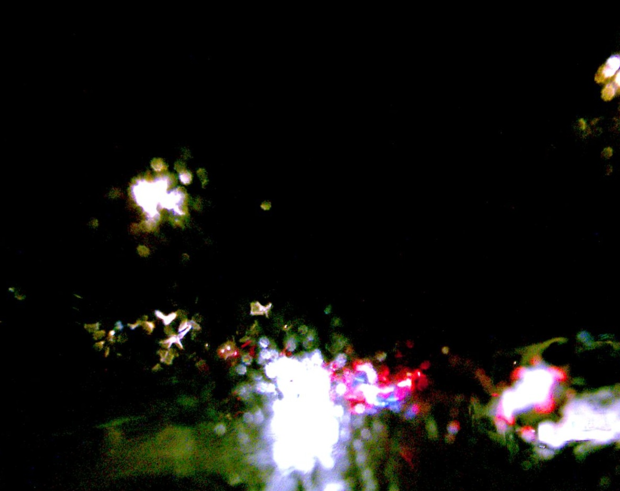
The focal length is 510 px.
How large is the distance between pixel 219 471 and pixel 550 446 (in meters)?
5.10

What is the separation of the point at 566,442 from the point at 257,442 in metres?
7.64

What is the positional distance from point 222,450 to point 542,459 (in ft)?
22.5

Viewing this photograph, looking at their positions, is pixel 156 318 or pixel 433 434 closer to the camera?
pixel 433 434

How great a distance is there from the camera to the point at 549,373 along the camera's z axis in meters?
5.87

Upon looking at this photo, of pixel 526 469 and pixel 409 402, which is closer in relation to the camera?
pixel 526 469

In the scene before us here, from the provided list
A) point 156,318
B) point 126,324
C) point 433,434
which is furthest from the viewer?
point 156,318

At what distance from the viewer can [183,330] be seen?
31.0 m

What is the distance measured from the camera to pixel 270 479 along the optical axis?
715 cm

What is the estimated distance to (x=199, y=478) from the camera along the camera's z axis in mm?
6131

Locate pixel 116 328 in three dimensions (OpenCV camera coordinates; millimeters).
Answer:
(-6960, 3017, 19770)

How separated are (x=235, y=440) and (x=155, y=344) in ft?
64.1

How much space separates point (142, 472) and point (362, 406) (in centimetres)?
545

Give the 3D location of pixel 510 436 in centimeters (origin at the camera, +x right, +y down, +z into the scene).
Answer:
(282, 261, 664)

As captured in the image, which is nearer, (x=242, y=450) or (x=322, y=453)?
(x=322, y=453)

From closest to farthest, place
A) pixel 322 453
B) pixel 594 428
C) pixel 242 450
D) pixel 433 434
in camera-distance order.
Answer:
pixel 594 428
pixel 322 453
pixel 242 450
pixel 433 434

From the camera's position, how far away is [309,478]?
277 inches

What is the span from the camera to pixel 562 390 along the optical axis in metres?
5.67

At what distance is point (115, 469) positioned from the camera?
8.82 m

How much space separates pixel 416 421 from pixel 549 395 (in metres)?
6.53

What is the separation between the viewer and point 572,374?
5693 mm

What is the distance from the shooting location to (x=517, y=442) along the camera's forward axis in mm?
6208

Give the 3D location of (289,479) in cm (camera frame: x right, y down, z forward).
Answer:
(-34, 327, 703)
